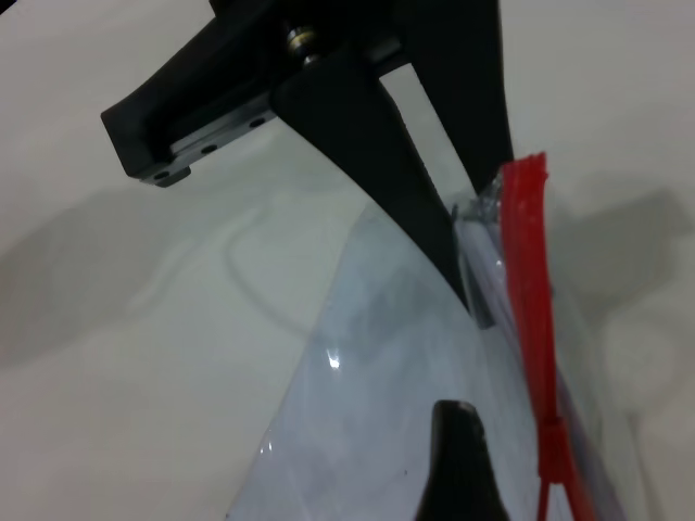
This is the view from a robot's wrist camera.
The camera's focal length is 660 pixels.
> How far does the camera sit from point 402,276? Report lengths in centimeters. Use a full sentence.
The depth of point 402,276 is 31.9 cm.
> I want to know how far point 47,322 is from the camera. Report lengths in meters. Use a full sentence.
Point 47,322 has a depth from the camera of 0.406 m.
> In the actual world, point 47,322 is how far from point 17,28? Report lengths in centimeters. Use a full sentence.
The distance of point 47,322 from point 17,28 is about 35.3 cm.
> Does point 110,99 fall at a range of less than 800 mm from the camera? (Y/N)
Y
